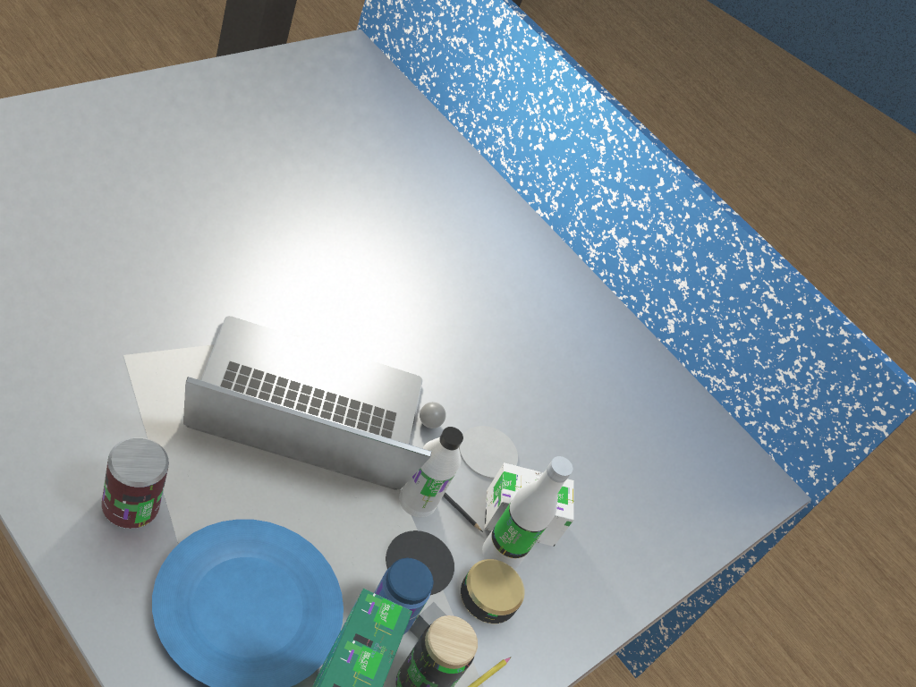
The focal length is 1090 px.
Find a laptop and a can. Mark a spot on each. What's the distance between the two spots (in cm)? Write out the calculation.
Laptop: at (313, 392), depth ≈ 164.8 cm
Can: at (134, 482), depth ≈ 134.7 cm
Gap in the image plane ≈ 20.6 cm
Depth gap = 164.8 − 134.7 = 30.1 cm
Distance = √(gap in the image plane² + depth gap²) = √(20.6² + 30.1²) = 36.5 cm
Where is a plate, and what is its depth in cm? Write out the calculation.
Location: (247, 605)
Opposite edges: (152, 602), (342, 602)
Size in pixels = 342 − 152 = 190 px
Actual size ≈ 24.1 cm
Distance = focal length × actual size ÷ size in pixels = 1090 × 24.1 ÷ 190 = 138.3 cm
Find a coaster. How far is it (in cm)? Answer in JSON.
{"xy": [487, 451], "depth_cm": 169.2}
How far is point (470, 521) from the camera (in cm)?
159.7
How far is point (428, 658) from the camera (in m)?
1.306
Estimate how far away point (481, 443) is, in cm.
169.9
